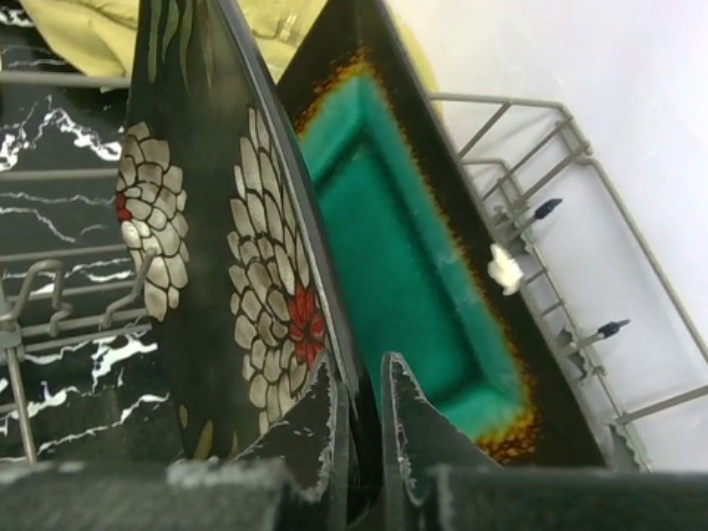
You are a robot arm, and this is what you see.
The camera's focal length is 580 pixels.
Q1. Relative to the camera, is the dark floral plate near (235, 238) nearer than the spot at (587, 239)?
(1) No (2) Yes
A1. (2) Yes

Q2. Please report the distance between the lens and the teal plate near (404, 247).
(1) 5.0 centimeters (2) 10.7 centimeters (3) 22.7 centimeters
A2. (3) 22.7 centimeters

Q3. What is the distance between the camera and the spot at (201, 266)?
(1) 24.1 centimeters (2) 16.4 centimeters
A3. (1) 24.1 centimeters

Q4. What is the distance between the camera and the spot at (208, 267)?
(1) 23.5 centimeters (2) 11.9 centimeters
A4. (1) 23.5 centimeters

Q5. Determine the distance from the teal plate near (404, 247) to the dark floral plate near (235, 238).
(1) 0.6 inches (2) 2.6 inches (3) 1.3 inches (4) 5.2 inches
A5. (2) 2.6 inches

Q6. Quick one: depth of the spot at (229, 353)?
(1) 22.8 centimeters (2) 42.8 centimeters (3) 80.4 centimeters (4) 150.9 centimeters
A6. (1) 22.8 centimeters

